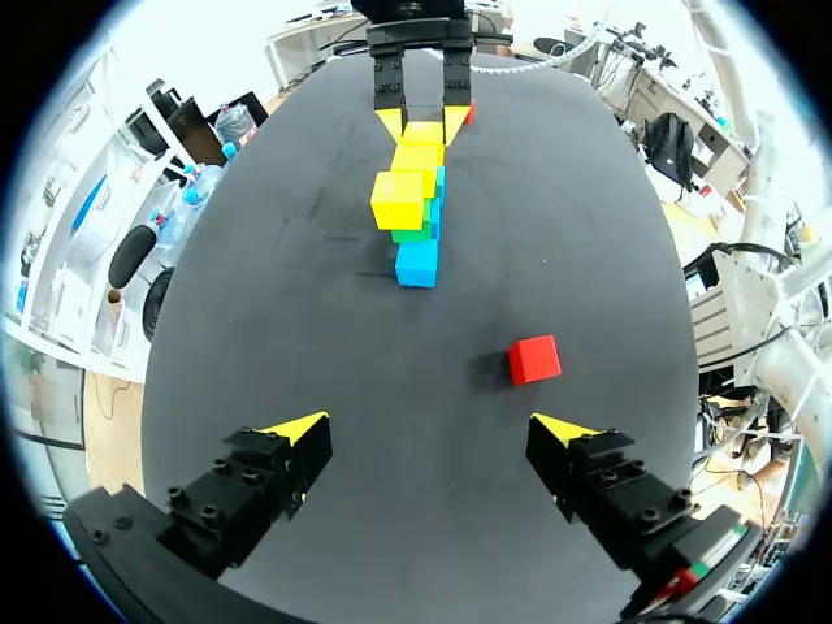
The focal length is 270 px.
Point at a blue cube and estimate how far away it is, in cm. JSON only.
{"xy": [417, 260], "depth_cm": 20.8}
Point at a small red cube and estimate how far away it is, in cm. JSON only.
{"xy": [533, 358], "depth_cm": 18.6}
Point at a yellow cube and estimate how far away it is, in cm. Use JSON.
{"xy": [397, 202], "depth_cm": 15.7}
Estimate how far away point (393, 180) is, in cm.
16.2
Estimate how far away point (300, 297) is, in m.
0.234
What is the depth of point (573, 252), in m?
0.245
